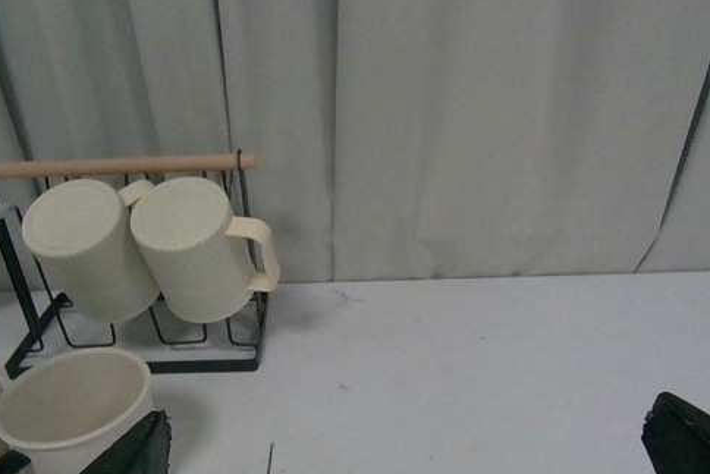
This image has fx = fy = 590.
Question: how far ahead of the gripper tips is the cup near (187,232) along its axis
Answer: Something like 12.0 inches.

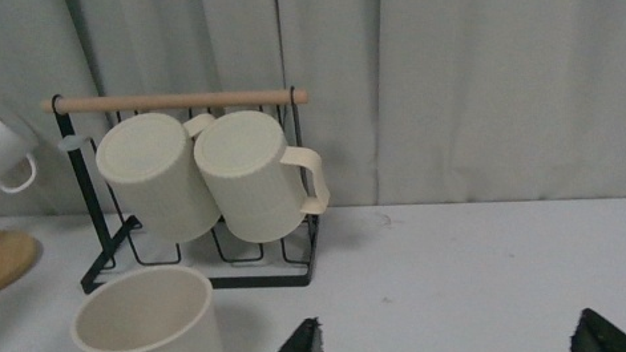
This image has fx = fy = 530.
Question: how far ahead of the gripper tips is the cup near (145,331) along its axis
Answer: Something like 9.3 inches.

